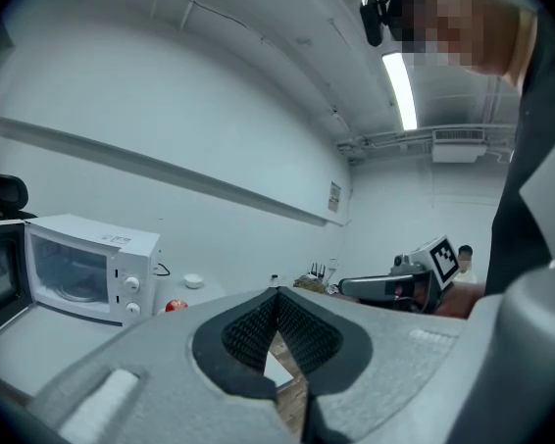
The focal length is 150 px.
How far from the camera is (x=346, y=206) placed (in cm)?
315.6

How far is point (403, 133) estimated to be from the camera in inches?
76.25

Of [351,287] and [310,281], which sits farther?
[310,281]

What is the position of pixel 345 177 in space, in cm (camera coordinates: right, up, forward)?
(152.8, 98.4, 305.5)

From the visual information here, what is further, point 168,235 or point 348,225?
point 348,225

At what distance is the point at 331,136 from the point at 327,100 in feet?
3.216

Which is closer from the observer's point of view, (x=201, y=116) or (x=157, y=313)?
(x=157, y=313)

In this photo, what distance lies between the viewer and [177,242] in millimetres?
1301

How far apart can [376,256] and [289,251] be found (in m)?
1.805

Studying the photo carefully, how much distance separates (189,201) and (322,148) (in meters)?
2.266

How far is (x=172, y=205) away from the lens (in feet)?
4.055

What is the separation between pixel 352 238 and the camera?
303.0cm

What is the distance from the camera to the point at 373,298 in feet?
0.564

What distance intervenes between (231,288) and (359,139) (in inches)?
125.82

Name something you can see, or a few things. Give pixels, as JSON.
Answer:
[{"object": "microwave", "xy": [86, 275]}]

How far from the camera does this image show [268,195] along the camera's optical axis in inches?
69.60

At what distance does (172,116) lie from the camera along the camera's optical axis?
3.223ft

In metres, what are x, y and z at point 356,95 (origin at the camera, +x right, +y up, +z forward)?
(1.218, 1.948, 1.676)
